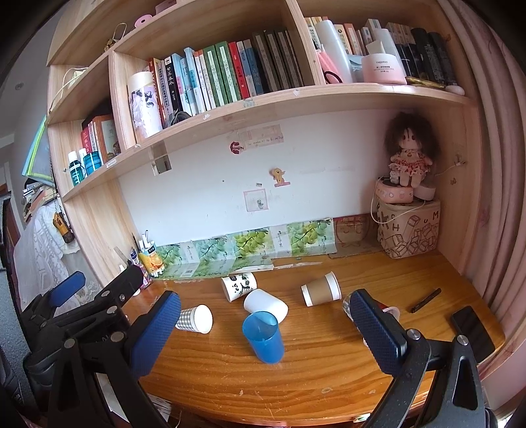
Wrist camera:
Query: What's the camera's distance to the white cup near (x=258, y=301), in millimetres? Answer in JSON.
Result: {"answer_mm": 448}
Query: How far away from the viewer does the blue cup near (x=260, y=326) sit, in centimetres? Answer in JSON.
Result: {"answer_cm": 34.0}
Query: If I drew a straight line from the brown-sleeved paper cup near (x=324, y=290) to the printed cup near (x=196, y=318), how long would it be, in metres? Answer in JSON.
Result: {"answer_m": 0.300}
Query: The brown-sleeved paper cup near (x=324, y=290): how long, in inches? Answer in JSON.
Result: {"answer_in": 3.3}
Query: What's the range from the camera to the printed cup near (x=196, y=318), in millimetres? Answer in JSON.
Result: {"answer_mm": 420}
